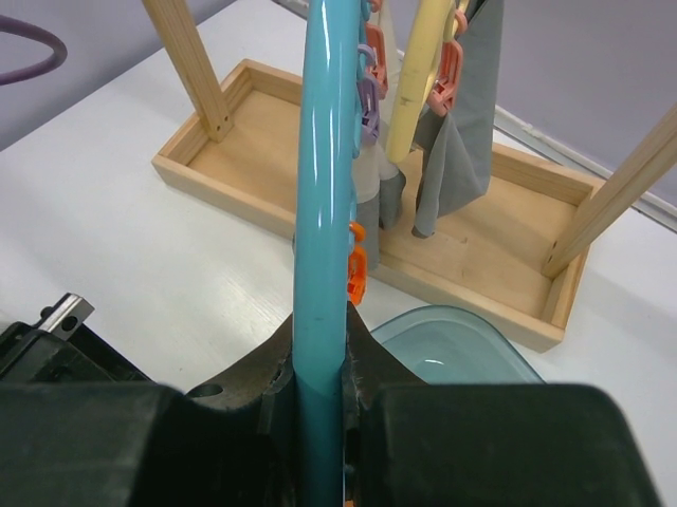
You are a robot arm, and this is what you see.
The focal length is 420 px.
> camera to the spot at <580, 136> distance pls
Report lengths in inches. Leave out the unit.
24.2
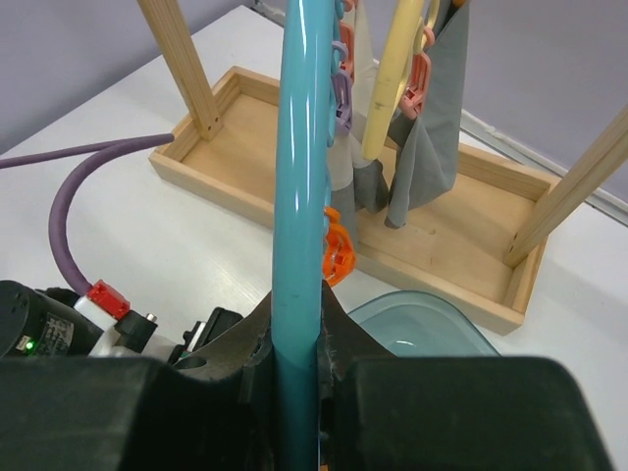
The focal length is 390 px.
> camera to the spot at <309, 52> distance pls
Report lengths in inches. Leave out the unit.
3.6
